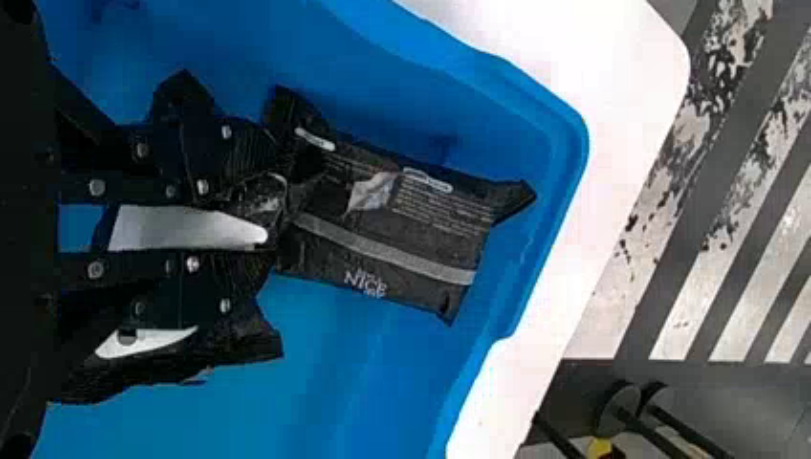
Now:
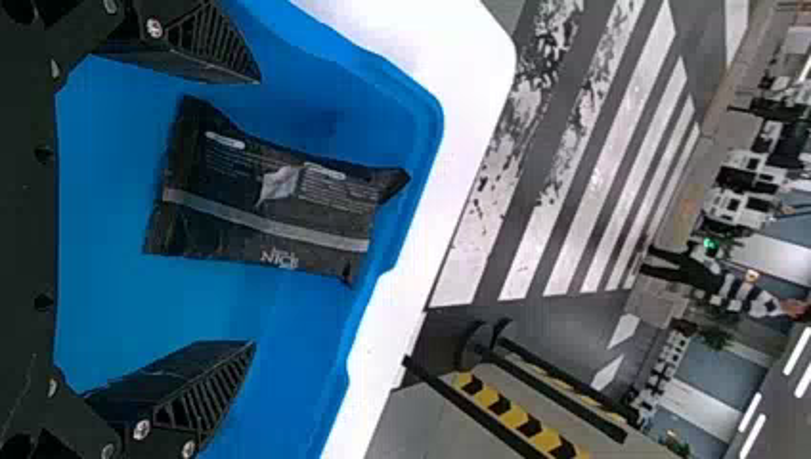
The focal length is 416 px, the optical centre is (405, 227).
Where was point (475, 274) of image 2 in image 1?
[620, 325]
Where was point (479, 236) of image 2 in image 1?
[626, 282]
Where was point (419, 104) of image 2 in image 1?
[555, 121]
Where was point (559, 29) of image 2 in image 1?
[738, 42]
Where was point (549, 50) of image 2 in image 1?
[723, 68]
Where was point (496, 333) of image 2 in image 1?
[645, 399]
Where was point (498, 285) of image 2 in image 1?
[649, 342]
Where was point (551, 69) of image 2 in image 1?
[726, 90]
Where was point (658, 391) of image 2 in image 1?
out of view
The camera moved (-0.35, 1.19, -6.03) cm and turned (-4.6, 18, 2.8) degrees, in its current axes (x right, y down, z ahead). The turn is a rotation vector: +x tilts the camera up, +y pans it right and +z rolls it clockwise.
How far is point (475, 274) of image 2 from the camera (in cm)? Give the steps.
In image 1: (620, 325)
Lens distortion: small
Without the rotation = (620, 325) rotated by (4.6, -18, -2.8) degrees = (475, 276)
Disparity in y = 276 − 274 = 2 px, too small to triangulate
Estimated depth ≈ 221.6 cm
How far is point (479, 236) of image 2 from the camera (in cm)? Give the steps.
In image 1: (626, 282)
Lens distortion: small
Without the rotation = (626, 282) rotated by (4.6, -18, -2.8) degrees = (479, 237)
Disparity in y = 237 − 236 = 1 px, too small to triangulate
Estimated depth ≈ 210.4 cm
